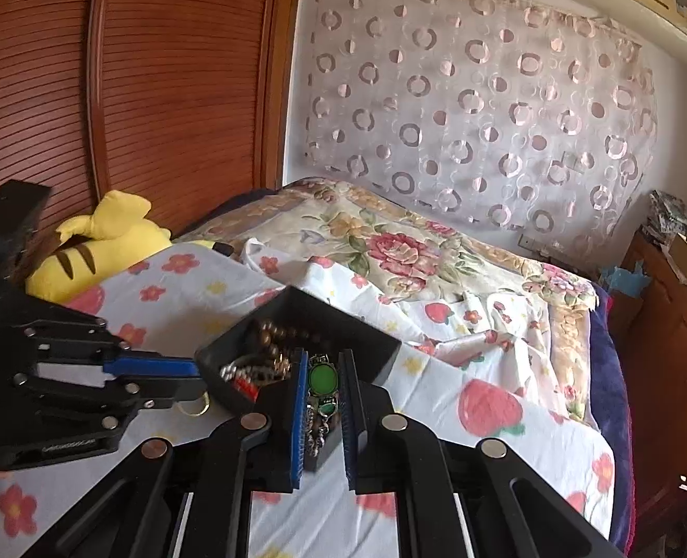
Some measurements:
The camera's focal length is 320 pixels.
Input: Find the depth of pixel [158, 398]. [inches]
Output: 6 in.
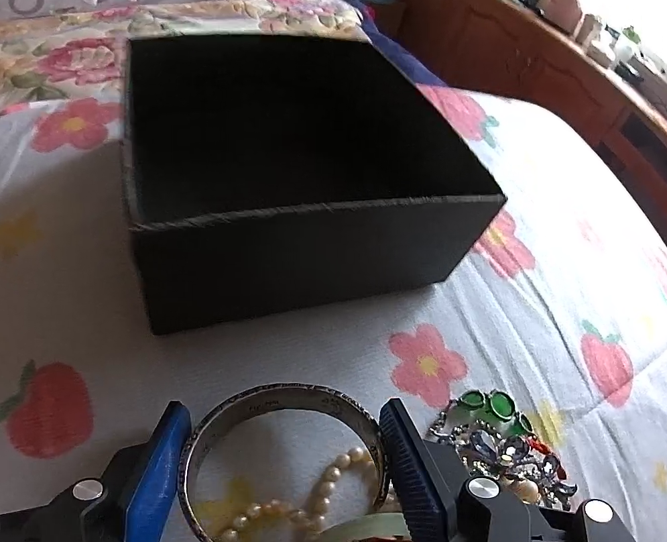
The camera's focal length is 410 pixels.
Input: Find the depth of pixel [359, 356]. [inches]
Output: 6 in.
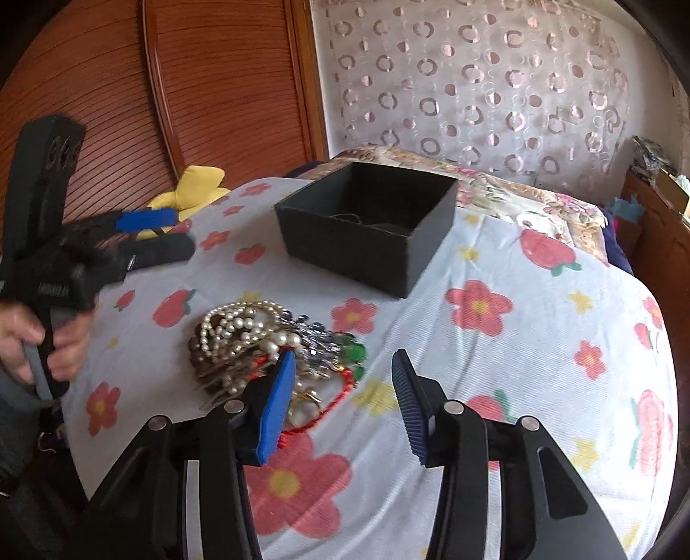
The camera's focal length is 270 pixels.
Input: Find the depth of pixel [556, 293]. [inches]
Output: 7 in.
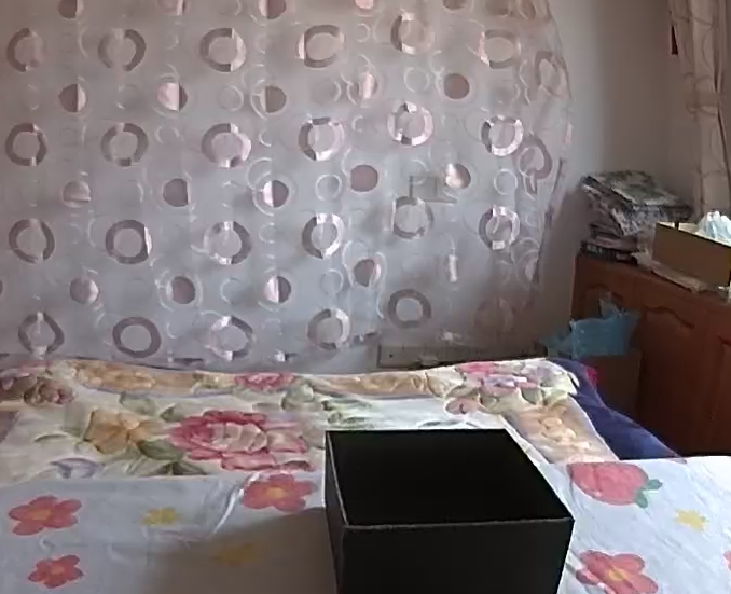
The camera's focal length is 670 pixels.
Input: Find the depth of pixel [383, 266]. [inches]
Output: 91 in.
